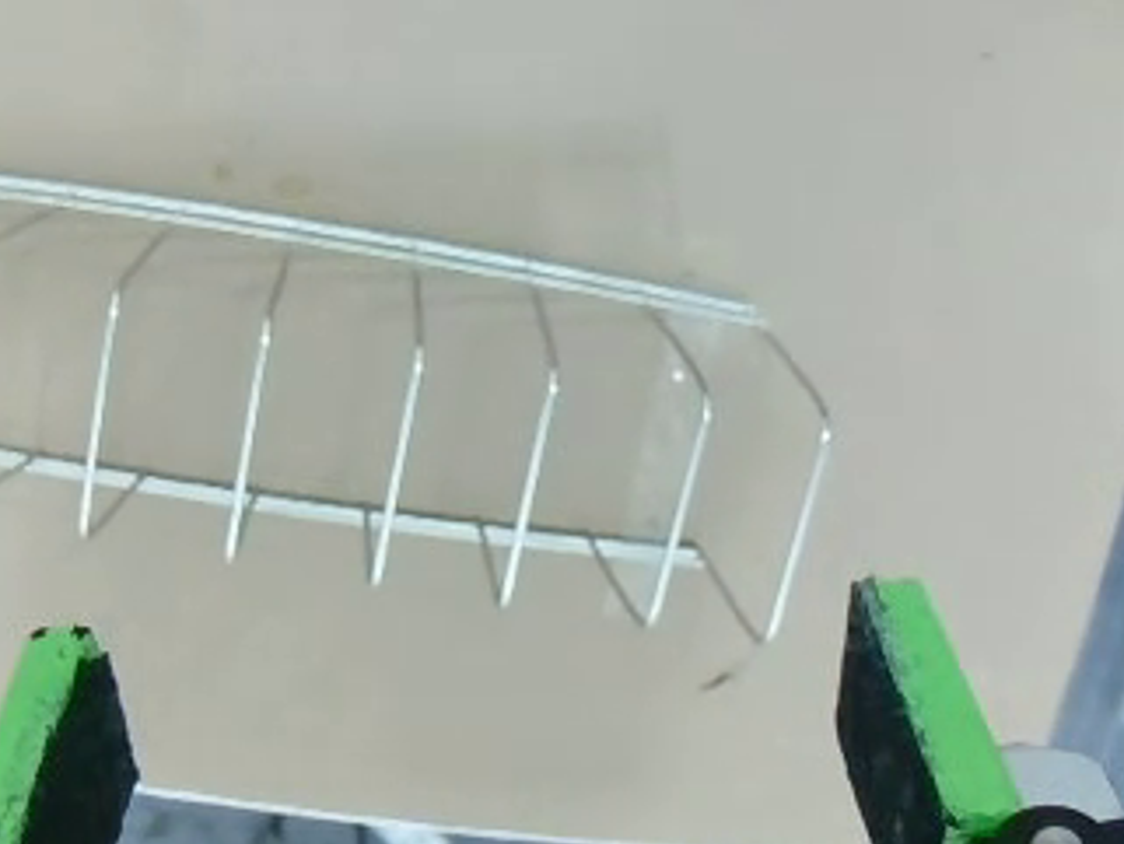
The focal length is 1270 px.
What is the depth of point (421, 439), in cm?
41.1
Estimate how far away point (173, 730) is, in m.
0.426
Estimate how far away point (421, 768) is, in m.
0.437
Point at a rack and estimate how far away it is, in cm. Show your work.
Location: (530, 295)
Edge pixels: (238, 553), (290, 214)
Size in pixels = √((290 - 238)² + (553 - 214)²) = 343 px
True size ≈ 11.4 cm
Depth = focal length · true size / size in pixels = 1270 · 11.4 / 343 = 42.2 cm
